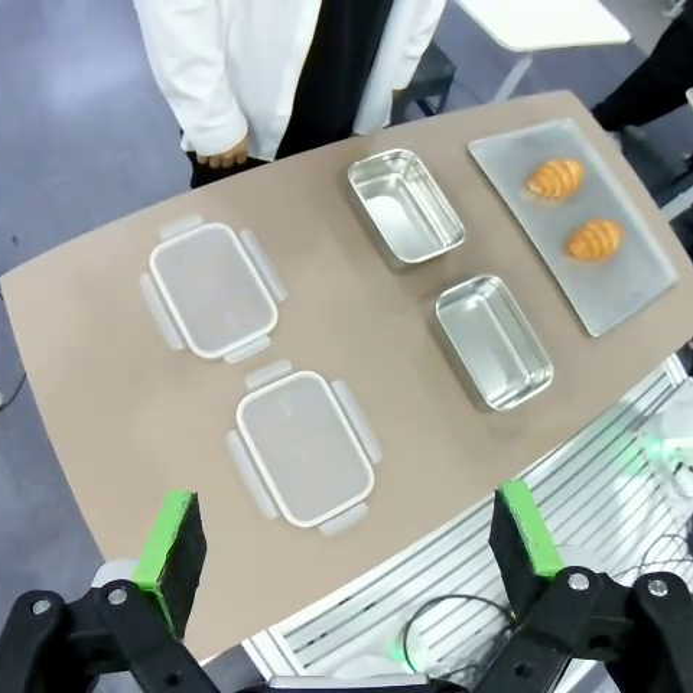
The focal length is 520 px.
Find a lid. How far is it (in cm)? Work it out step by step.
Pixel: (301, 441)
Opposite edges: (270, 384), (338, 513)
Span in pixels = sqrt((338 - 270)^2 + (513 - 384)^2) = 146 px
True span: about 19.0 cm
Distance from the camera = focal length * true span / span in pixels = 520 * 19.0 / 146 = 67.7 cm
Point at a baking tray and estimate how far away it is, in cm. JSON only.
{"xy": [605, 292], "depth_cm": 85.9}
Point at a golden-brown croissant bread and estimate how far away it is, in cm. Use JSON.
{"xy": [558, 179], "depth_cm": 86.3}
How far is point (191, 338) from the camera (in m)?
0.674
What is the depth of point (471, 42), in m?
2.291
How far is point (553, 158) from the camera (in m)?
0.932
